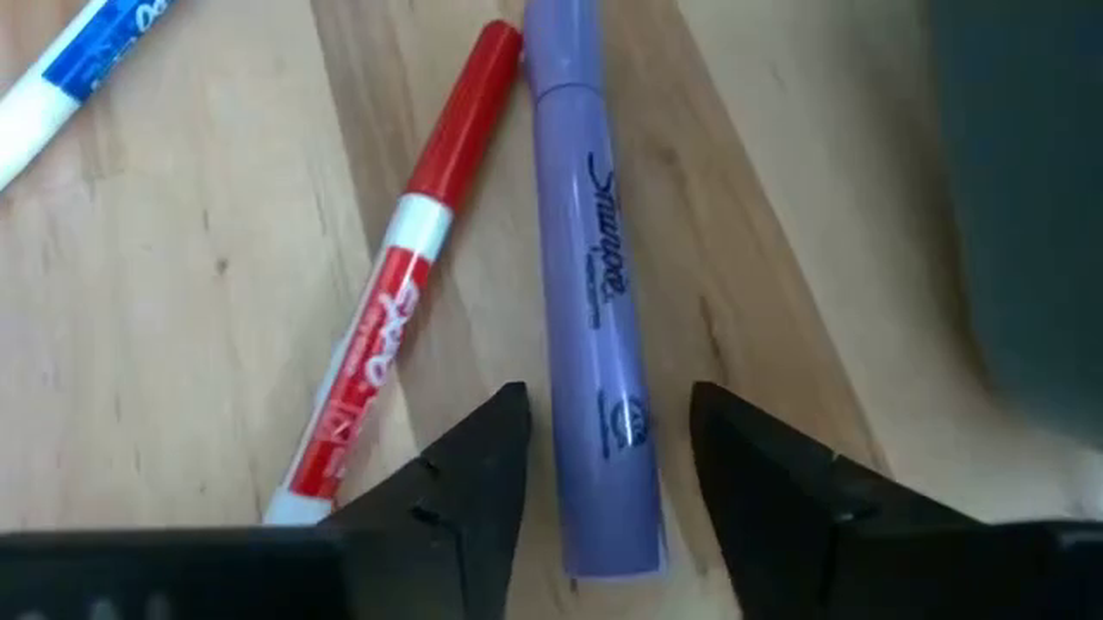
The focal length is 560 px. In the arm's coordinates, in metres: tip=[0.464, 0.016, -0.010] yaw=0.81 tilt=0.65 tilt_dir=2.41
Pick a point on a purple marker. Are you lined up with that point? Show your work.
Purple marker: pixel (595, 293)
Where the gripper would land if it went straight down: (615, 404)
Error right in the picture ≈ -0.004 m
Error up in the picture ≈ 0.016 m
Picture right, in the arm's axes = (cos(yaw), sin(yaw)) = (cos(0.81), sin(0.81)) = (0.689, 0.724)
Picture up, in the arm's axes = (-sin(yaw), cos(yaw)) = (-0.724, 0.689)
Move = error right · picture right + error up · picture up = -0.004 · (0.689, 0.724) + 0.016 · (-0.724, 0.689) = (-0.014, 0.008) m
Target = tip + move = (0.464, 0.016) + (-0.014, 0.008) = (0.450, 0.024) m
Length of the move = √((-0.014)² + 0.008²) = 0.016 m
Lined up (within 0.02 m)? 0.016 < 0.02, so yes
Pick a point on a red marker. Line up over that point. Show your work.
Red marker: pixel (388, 328)
Where the gripper would land if it went straight down: (615, 404)
Error right in the picture ≈ -0.041 m
Error up in the picture ≈ 0.012 m
Picture right, in the arm's axes = (cos(yaw), sin(yaw)) = (cos(0.81), sin(0.81)) = (0.689, 0.724)
Picture up, in the arm's axes = (-sin(yaw), cos(yaw)) = (-0.724, 0.689)
Move = error right · picture right + error up · picture up = -0.041 · (0.689, 0.724) + 0.012 · (-0.724, 0.689) = (-0.037, -0.021) m
Target = tip + move = (0.464, 0.016) + (-0.037, -0.021) = (0.427, -0.005) m
Length of the move = √((-0.037)² + (-0.021)²) = 0.043 m
Lined up before moving (within 0.02 m)? 0.043 ≥ 0.02, so no
